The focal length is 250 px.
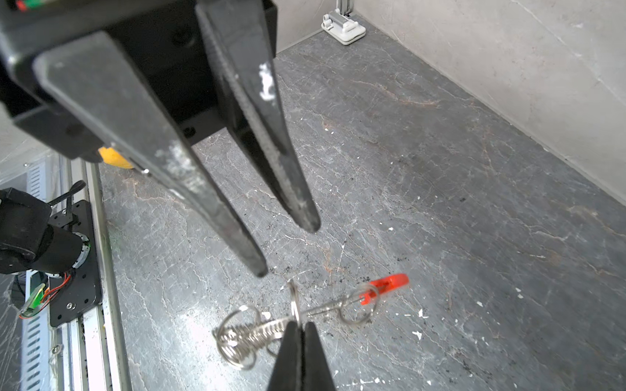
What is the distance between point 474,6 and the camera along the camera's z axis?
43.8cm

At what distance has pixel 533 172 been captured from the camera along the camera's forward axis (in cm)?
40.8

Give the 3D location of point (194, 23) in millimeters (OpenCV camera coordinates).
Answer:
(-45, -61, 90)

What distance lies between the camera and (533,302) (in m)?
0.328

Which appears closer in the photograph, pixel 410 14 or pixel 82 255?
pixel 82 255

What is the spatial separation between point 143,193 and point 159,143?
18.40 inches

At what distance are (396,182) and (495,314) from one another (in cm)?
20.9

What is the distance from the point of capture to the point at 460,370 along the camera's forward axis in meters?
0.302

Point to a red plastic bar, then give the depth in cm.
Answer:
(385, 283), 34.2 cm

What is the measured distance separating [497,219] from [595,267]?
11.6 cm

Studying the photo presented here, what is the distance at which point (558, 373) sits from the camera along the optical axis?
0.971ft

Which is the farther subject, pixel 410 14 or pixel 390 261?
pixel 410 14

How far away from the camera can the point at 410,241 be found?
14.73 inches

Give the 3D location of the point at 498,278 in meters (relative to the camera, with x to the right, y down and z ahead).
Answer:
(0.247, 0.104, 0.343)

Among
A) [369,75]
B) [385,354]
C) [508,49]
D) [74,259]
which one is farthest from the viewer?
[369,75]

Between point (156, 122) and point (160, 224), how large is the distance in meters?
0.414

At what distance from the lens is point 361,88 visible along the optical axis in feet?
1.730

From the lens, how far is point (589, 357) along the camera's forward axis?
30.1 cm
